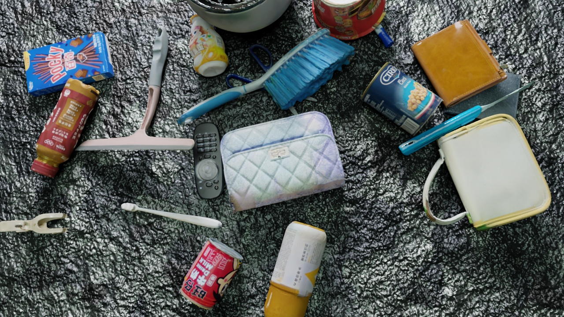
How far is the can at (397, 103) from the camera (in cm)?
67.4
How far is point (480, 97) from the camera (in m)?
0.685
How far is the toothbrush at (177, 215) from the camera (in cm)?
69.7
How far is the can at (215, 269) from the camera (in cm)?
64.9
